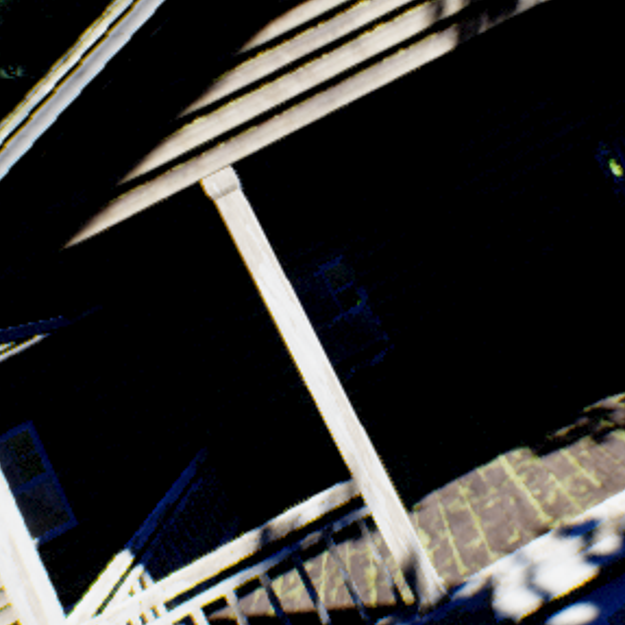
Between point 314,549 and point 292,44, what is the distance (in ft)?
17.2

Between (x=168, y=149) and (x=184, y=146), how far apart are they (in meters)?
0.12

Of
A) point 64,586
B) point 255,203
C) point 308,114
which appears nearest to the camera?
point 308,114

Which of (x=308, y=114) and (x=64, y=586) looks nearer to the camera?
(x=308, y=114)

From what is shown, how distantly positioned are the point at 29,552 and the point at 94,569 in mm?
5507

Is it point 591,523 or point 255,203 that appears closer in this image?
point 591,523

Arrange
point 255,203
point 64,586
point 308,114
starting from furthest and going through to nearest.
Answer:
point 64,586, point 255,203, point 308,114

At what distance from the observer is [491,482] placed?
698 cm

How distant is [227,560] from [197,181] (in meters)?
2.70

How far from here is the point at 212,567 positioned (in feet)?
17.9

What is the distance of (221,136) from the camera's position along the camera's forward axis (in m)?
5.11

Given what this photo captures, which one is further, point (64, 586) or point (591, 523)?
point (64, 586)

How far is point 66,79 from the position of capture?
4609 mm

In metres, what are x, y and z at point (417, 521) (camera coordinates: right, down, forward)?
(1.00, 1.87, 7.10)

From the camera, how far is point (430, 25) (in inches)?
194

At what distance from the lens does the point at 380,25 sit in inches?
195

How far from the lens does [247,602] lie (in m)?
7.58

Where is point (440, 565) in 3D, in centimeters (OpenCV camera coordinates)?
(104, 191, 604)

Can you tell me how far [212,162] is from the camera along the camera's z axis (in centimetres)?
513

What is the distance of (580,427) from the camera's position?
22.9ft

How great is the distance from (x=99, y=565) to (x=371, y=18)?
865 centimetres

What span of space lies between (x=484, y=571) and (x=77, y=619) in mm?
3040

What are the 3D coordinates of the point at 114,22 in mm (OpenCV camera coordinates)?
(-1355, -1983, 4509)
